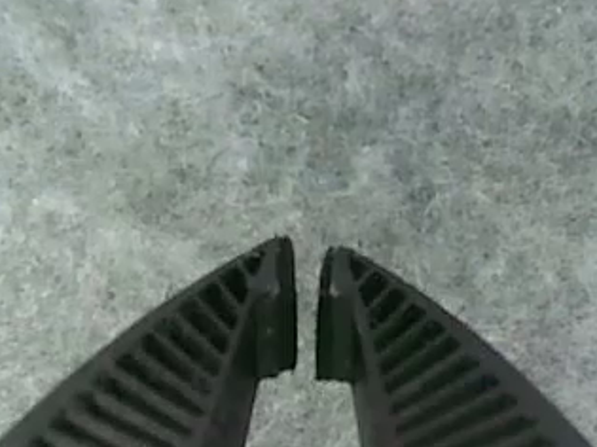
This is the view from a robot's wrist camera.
i need the depth for the surface at 321,406
A rough figure will do. Write numbers in words.
one hundred sixty-two millimetres
The surface at 505,213 is how far from the surface at 177,326? A rough figure will do. Write numbers in words.
seventy-three millimetres
From the camera's point of view, is the surface at 577,78 or the surface at 177,326 farther away?
the surface at 577,78
Distance between the surface at 321,406 and the surface at 249,381 please
A rough figure will do. Write numbers in words.
forty-five millimetres
